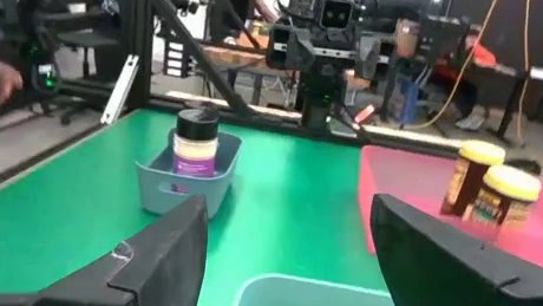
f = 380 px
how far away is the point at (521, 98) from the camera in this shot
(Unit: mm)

4619

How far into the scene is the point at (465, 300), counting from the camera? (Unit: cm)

6.7

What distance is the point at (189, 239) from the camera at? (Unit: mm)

84

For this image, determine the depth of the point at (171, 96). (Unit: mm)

838

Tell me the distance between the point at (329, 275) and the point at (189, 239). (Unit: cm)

31.7

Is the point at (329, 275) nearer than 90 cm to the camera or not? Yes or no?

Yes

